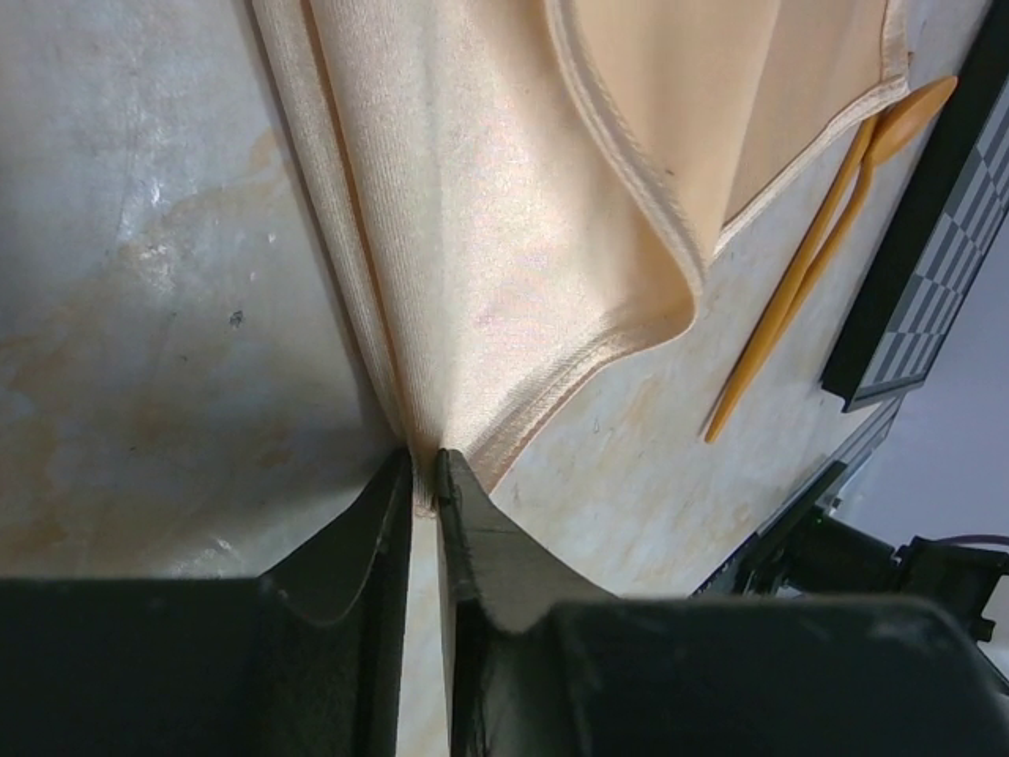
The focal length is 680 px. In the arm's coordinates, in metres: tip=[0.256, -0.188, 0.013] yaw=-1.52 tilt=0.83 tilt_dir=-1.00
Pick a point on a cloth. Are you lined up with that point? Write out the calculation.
Cloth: at (546, 142)
Spot straight below the gripper: (421, 467)
Error right in the image ~ 0.035 m
Error up in the image ~ 0.064 m
Image right, in the arm's axes = (cos(yaw), sin(yaw)) = (cos(-1.52), sin(-1.52)) = (0.051, -0.999)
Image up, in the arm's axes = (-sin(yaw), cos(yaw)) = (0.999, 0.051)
Move = error right * image right + error up * image up = 0.035 * (0.051, -0.999) + 0.064 * (0.999, 0.051) = (0.066, -0.032) m
Target = tip + move = (0.256, -0.188) + (0.066, -0.032) = (0.322, -0.220) m
Length of the move = sqrt(0.066**2 + (-0.032)**2) = 0.073 m
Lined up (within 0.02 m)? 0.073 >= 0.02, so no
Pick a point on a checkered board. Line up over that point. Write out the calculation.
Checkered board: at (987, 137)
Spot straight below the gripper: (421, 467)
Error right in the image ~ 0.413 m
Error up in the image ~ 0.029 m
Image right, in the arm's axes = (cos(yaw), sin(yaw)) = (cos(-1.52), sin(-1.52)) = (0.051, -0.999)
Image up, in the arm's axes = (-sin(yaw), cos(yaw)) = (0.999, 0.051)
Move = error right * image right + error up * image up = 0.413 * (0.051, -0.999) + 0.029 * (0.999, 0.051) = (0.050, -0.411) m
Target = tip + move = (0.256, -0.188) + (0.050, -0.411) = (0.306, -0.599) m
Length of the move = sqrt(0.050**2 + (-0.411)**2) = 0.414 m
Lined up before the move (within 0.02 m)? 0.414 >= 0.02, so no
